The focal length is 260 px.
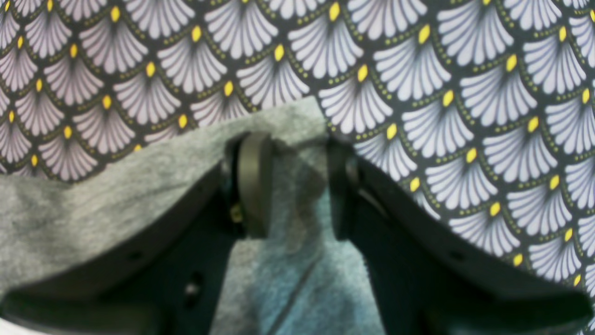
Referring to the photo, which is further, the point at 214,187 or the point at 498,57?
the point at 498,57

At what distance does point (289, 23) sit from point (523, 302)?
0.115 m

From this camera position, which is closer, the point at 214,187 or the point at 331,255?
the point at 214,187

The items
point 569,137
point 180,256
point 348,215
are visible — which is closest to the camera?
point 180,256

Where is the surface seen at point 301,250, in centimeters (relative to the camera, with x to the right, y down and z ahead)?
(0.1, 4.0, 12.4)

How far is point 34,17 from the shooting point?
118 millimetres

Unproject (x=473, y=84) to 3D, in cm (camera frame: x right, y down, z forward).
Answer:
(7.5, -3.6, 10.8)

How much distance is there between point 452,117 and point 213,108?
10.8cm

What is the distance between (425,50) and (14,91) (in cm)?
19.9

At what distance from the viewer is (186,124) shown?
4.85 inches

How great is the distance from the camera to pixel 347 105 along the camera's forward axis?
114 millimetres

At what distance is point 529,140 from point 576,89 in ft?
0.087

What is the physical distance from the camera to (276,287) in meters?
0.126

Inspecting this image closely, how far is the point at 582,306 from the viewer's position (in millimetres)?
42

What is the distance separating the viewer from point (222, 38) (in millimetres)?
113

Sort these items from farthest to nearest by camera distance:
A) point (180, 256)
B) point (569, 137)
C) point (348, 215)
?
1. point (569, 137)
2. point (348, 215)
3. point (180, 256)

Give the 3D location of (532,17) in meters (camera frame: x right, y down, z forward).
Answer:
(0.094, -0.060, 0.100)

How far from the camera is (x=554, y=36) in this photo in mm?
101

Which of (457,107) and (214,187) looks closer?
(214,187)

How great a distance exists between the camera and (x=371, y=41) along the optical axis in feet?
0.350

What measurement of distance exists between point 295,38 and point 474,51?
7.5 cm

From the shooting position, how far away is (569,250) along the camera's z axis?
4.79 inches
